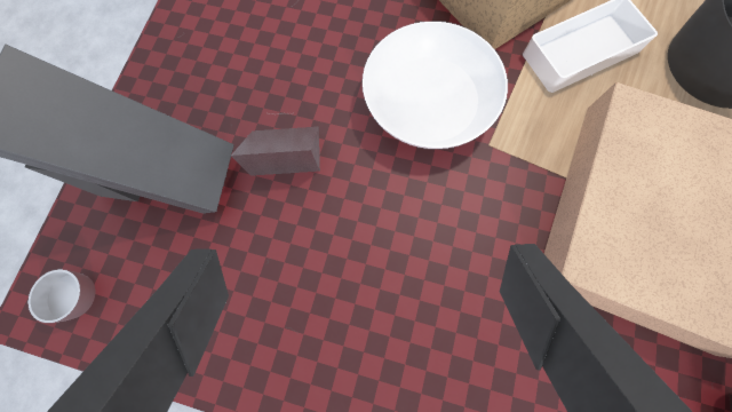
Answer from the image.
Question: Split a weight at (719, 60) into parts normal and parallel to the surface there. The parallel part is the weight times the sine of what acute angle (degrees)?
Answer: 85

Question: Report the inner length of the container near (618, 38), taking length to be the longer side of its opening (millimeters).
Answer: 95

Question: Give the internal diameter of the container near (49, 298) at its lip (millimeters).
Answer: 36

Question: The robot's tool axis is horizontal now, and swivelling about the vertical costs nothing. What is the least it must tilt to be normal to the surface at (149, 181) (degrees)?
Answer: 40

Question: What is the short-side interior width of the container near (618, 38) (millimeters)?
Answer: 45

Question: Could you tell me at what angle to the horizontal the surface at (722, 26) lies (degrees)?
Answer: 89

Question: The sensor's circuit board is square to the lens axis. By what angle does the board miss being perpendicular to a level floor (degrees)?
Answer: 75

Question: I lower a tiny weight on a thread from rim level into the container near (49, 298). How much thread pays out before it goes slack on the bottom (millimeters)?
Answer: 13

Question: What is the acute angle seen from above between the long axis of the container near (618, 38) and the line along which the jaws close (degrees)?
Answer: 25

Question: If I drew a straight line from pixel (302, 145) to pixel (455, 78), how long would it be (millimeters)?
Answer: 153

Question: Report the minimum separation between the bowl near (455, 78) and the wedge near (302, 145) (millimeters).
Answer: 49

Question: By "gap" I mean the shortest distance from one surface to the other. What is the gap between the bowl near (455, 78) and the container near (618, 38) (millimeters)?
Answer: 43

